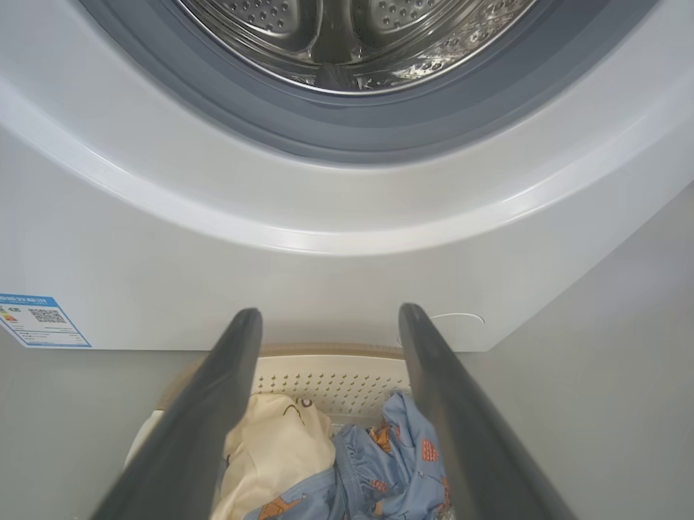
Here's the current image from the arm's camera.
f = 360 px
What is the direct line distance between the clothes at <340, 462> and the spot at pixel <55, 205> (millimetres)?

324 mm

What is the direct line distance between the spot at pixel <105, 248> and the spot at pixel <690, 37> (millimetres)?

398 mm

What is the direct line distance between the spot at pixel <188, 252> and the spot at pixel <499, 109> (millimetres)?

240 mm

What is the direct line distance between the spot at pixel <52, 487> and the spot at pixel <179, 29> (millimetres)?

400 mm

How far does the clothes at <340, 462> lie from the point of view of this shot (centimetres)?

35.5 cm

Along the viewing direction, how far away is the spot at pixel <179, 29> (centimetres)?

19.2 cm

